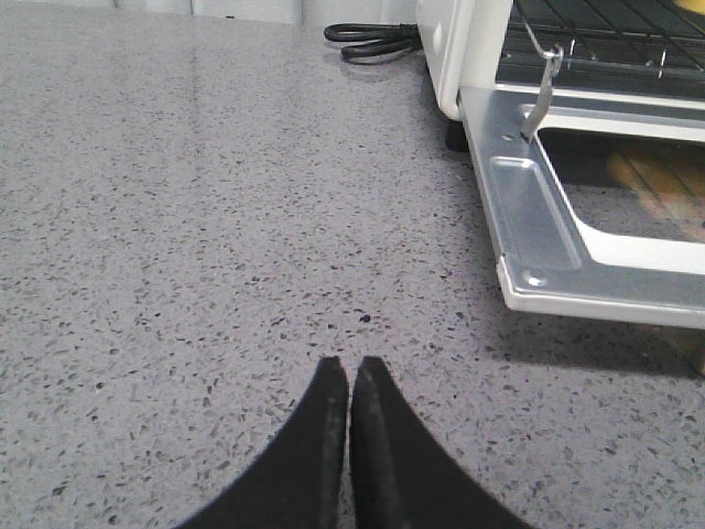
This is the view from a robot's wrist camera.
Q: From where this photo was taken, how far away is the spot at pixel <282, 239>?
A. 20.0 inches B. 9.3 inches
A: B
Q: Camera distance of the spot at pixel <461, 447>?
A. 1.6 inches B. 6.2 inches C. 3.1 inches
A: B
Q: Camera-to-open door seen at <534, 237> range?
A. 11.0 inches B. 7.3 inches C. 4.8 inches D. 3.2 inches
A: B
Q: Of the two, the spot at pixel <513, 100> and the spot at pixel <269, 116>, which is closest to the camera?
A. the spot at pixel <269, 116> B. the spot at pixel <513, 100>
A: B
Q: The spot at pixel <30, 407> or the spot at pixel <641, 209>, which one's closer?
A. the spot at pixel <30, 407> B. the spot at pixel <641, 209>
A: A
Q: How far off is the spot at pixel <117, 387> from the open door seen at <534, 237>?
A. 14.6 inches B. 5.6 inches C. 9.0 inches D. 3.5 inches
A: B
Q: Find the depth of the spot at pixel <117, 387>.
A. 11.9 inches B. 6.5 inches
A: B
